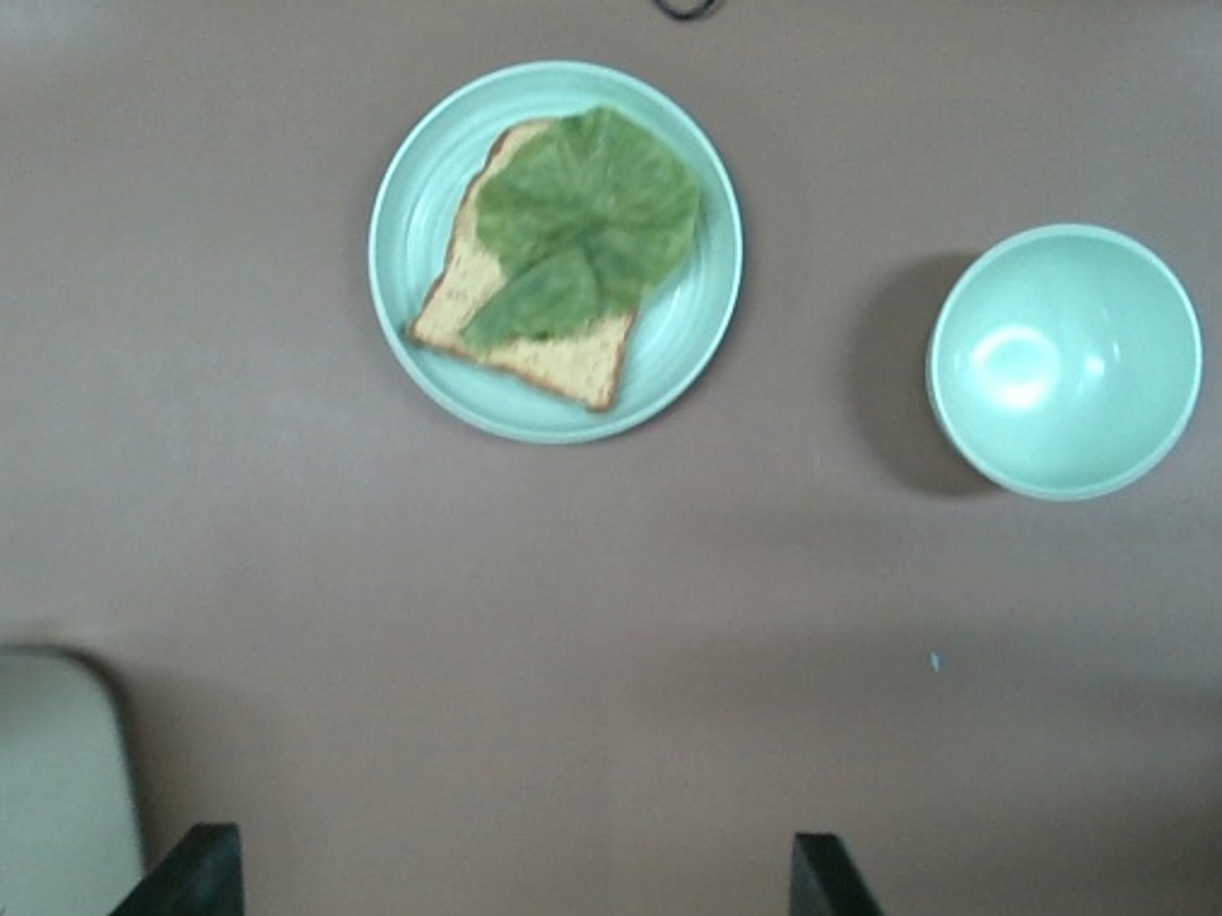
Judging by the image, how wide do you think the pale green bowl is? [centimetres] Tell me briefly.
The pale green bowl is approximately 13.2 centimeters in width.
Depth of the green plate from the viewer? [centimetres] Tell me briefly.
The green plate has a depth from the camera of 50.6 centimeters.
